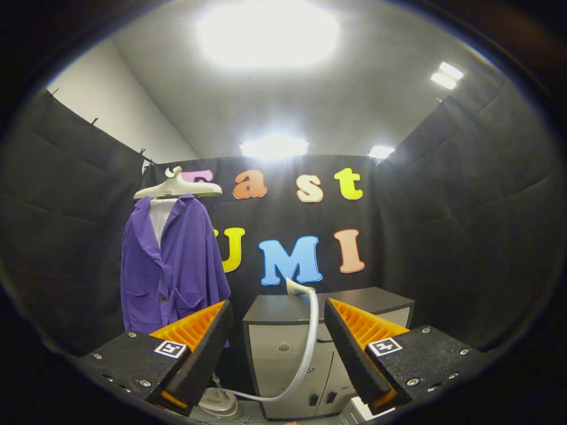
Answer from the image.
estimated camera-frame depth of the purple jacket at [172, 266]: 486mm
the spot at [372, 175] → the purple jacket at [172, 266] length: 1315mm
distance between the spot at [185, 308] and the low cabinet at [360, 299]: 572mm
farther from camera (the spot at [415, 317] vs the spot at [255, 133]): the spot at [255, 133]
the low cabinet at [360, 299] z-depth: 576mm
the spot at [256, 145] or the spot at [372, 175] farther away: the spot at [256, 145]
